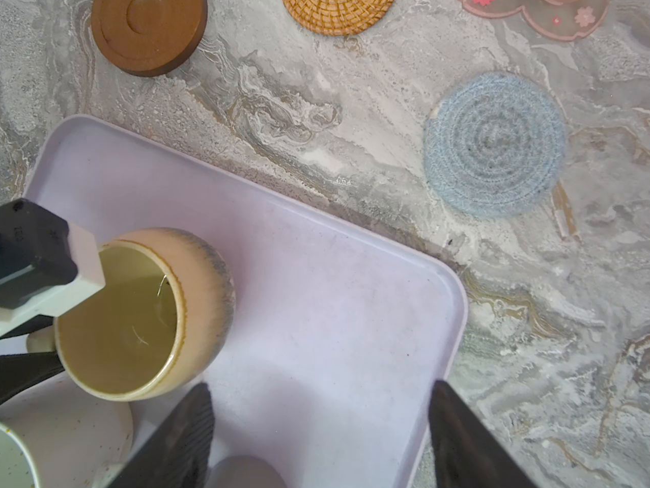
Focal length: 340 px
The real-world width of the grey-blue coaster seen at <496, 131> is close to 104 millimetres.
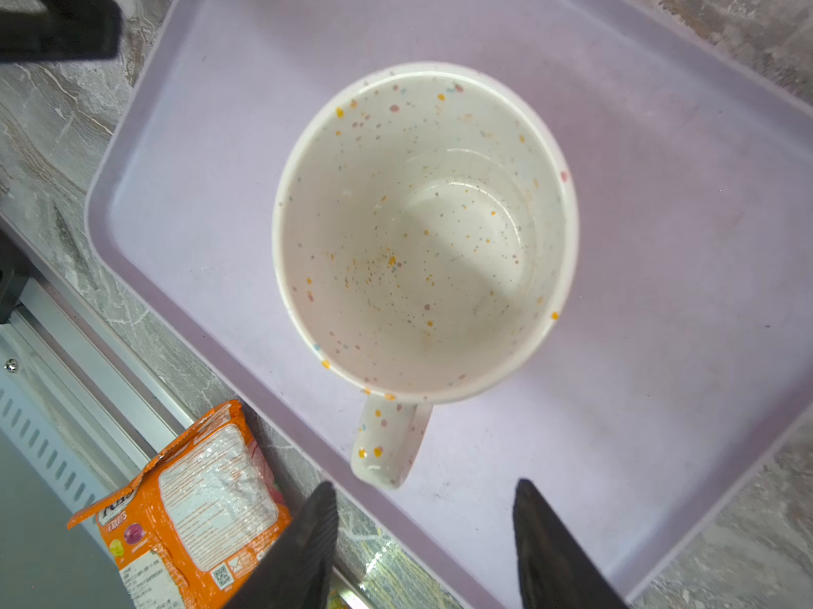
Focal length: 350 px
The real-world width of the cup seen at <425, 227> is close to 86 millimetres.
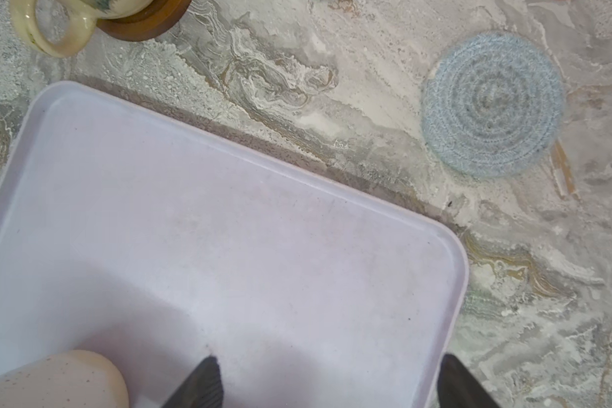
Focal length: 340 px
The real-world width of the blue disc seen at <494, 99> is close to 105 millimetres.
